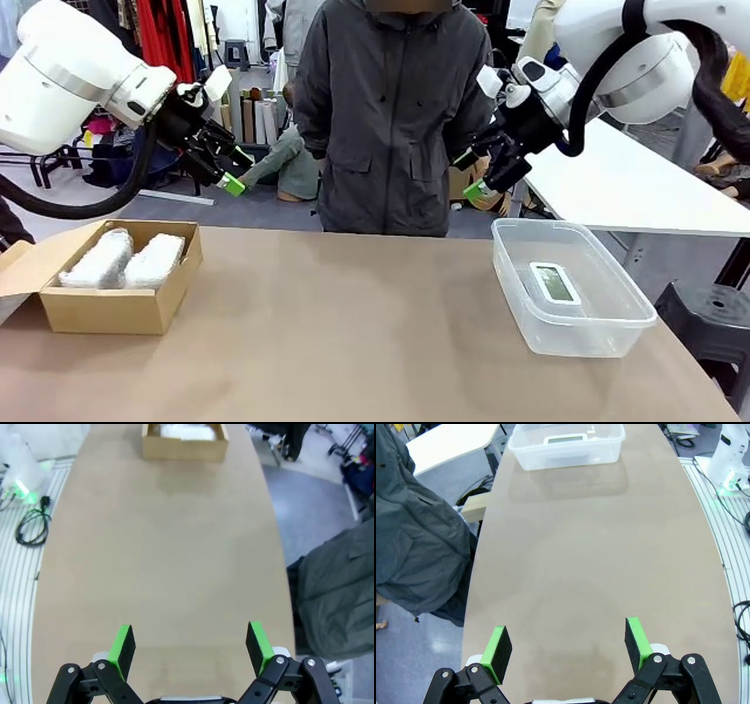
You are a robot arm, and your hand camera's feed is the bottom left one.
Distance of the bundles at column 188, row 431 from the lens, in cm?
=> approx. 51.3 centimeters
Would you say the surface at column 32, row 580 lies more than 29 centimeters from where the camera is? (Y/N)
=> Y
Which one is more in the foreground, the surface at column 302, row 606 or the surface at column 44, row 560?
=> the surface at column 44, row 560
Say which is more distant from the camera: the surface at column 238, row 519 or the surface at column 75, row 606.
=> the surface at column 238, row 519
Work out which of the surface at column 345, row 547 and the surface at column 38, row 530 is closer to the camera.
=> the surface at column 345, row 547
